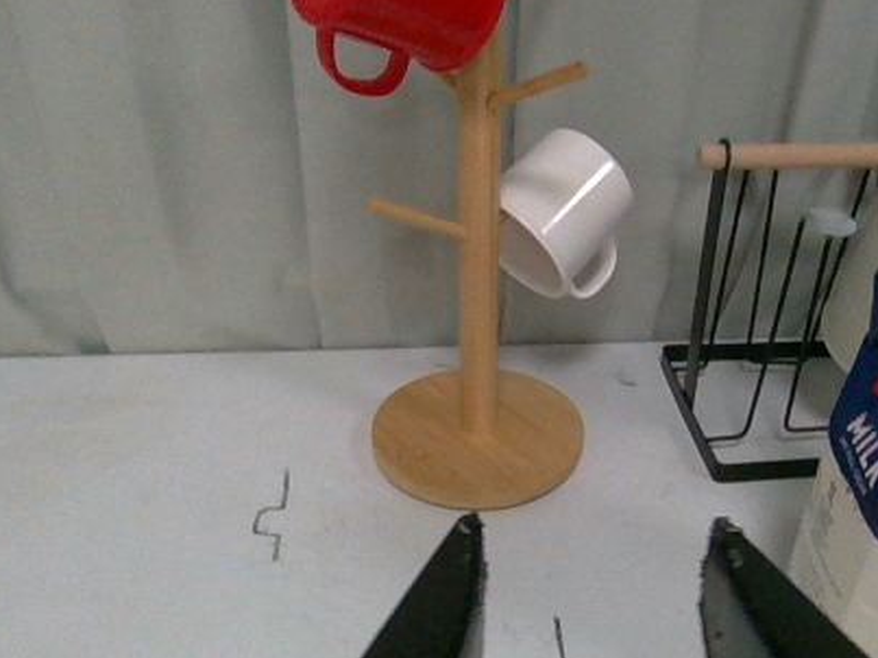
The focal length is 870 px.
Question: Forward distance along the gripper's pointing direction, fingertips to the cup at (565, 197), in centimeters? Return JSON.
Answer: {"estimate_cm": 35.5}

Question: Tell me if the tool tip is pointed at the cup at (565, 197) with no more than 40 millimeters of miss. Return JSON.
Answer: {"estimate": false}

